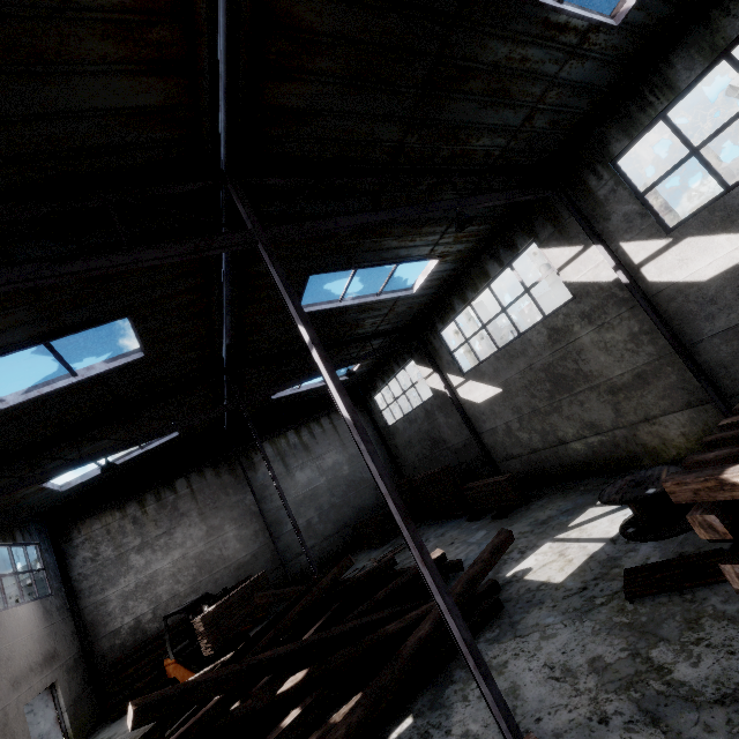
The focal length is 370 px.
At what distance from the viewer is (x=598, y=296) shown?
9.52 metres

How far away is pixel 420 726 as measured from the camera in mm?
5250

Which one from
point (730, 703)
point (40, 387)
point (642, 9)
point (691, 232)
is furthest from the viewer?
point (40, 387)

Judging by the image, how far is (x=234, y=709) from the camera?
634 centimetres

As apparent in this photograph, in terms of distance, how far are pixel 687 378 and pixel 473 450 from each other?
8.48 m

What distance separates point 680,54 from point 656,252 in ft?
11.7

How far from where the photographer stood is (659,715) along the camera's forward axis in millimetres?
3744

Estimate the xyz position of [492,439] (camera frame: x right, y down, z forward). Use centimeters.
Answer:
(486, 276, 1459)

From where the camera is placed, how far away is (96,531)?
1628 centimetres

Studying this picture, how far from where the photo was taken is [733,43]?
639cm

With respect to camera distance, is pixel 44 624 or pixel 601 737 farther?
pixel 44 624

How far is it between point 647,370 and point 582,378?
1673 millimetres

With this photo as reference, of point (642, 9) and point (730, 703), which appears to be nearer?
point (730, 703)

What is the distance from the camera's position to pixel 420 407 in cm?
1806

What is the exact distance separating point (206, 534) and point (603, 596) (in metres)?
17.0

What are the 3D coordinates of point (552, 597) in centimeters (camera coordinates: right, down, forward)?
(325, 405, 657)

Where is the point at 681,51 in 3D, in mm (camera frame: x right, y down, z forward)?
(5821, -5929, 6887)

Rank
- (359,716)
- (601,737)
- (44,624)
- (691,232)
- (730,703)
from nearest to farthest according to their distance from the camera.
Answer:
(730,703), (601,737), (359,716), (691,232), (44,624)

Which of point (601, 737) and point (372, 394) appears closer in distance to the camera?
point (601, 737)

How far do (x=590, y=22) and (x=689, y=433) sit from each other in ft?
28.6

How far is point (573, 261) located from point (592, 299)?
1129mm

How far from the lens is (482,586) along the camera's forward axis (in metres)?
7.81

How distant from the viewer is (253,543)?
1811 centimetres
